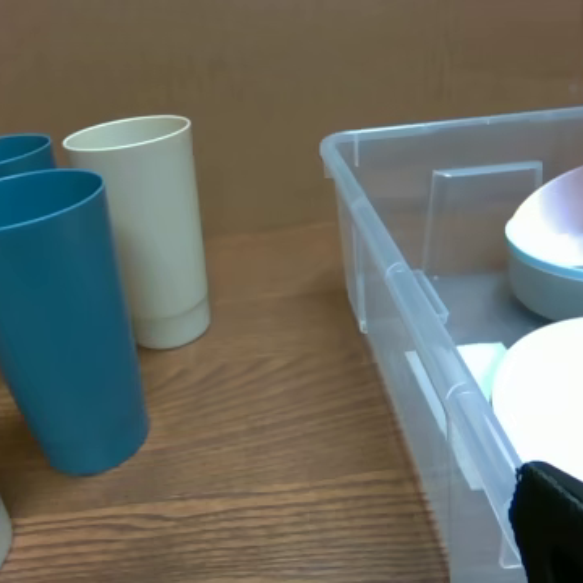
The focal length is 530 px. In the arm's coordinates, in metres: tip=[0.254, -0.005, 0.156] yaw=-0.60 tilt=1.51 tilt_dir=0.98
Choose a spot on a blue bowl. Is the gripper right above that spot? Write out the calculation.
Blue bowl: at (582, 292)
Going straight down, the gripper lands: below the image
Gap right in the image ≈ 0.208 m
Gap up in the image ≈ 0.240 m
Image right, in the arm's axes = (cos(yaw), sin(yaw)) = (cos(-0.60), sin(-0.60)) = (0.825, -0.565)
Image up, in the arm's axes = (-sin(yaw), cos(yaw)) = (0.565, 0.825)
Move = gap right × image right + gap up × image up = 0.208 × (0.825, -0.565) + 0.240 × (0.565, 0.825) = (0.307, 0.080) m
Target = tip + move = (0.254, -0.005) + (0.307, 0.080) = (0.561, 0.075) m
Distance to move = √(0.307² + 0.080²) = 0.317 m
Lined up (within 0.02 m)? 0.317 ≥ 0.02, so no
